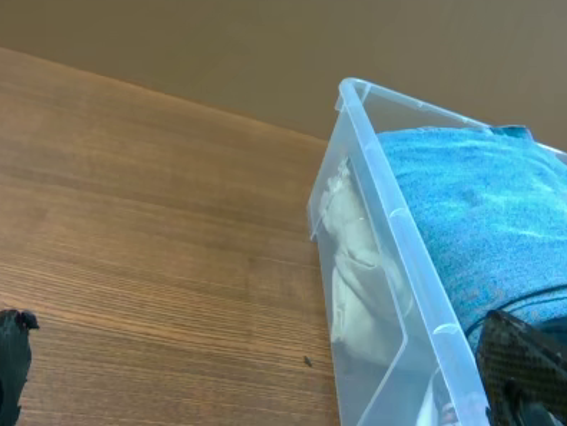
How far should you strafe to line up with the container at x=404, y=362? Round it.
Right: 7 cm.

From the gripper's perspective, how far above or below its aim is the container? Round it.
Down: 10 cm.

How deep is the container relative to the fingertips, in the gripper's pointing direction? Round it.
Roughly 8 cm.

